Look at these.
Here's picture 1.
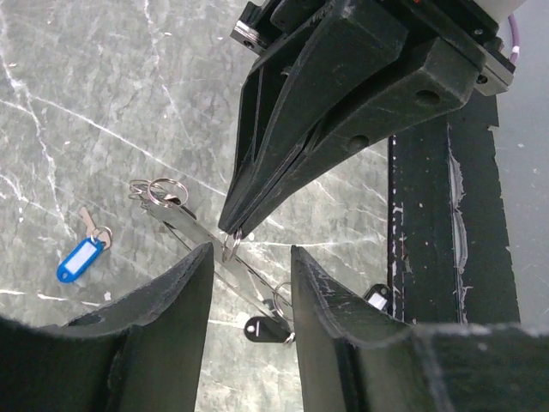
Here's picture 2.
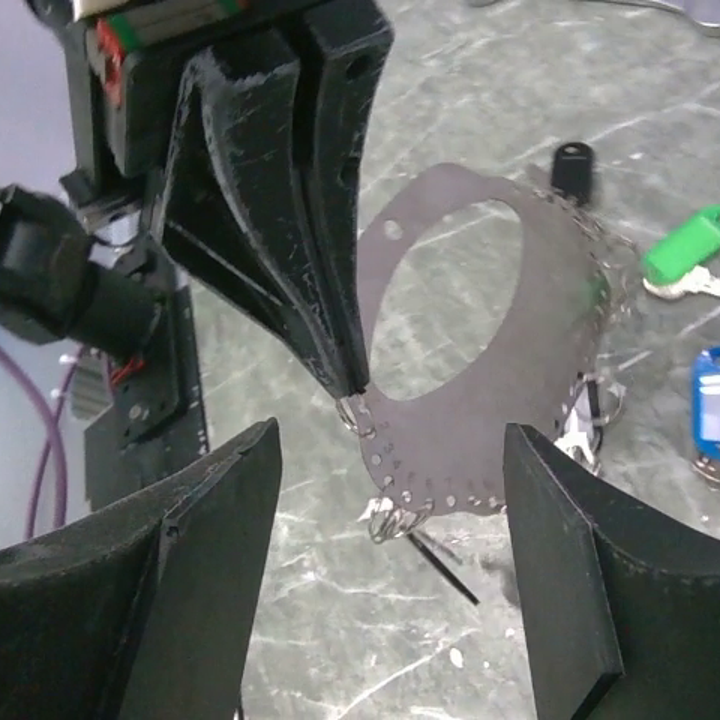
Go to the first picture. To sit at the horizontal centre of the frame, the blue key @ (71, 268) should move right.
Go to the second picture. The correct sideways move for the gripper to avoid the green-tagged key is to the left.
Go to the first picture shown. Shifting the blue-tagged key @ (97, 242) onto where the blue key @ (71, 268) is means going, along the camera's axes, 19 millimeters to the left, 23 millimeters down and 10 millimeters back.
